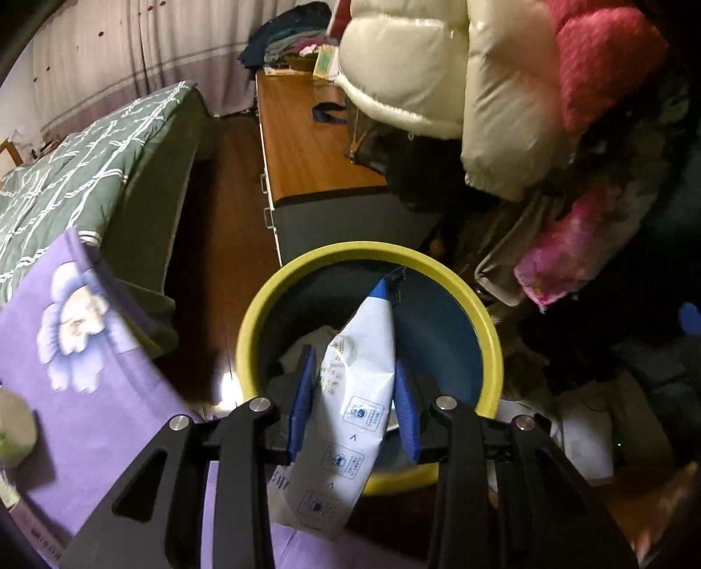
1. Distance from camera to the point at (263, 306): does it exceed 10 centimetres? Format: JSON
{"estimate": true}
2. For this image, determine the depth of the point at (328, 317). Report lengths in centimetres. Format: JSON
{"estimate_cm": 31.5}
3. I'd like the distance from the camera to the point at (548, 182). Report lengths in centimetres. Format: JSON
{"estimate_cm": 21.3}
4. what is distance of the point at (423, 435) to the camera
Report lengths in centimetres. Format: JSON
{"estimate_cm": 6.7}
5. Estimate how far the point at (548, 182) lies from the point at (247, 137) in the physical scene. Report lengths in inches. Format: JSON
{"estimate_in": 88.1}
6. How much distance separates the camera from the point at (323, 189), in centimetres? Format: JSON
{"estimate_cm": 52.2}
